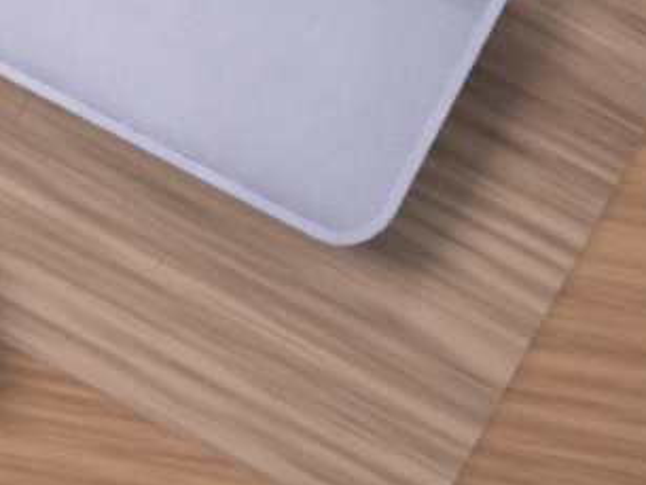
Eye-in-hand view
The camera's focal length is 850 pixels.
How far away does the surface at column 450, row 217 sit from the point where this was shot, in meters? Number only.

0.291

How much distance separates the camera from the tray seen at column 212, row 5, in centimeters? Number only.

29.0

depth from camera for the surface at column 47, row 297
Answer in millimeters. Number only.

296

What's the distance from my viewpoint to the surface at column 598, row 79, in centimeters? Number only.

28.9

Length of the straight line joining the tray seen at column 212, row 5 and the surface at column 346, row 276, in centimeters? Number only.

10.2

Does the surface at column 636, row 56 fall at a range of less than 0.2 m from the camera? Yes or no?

no

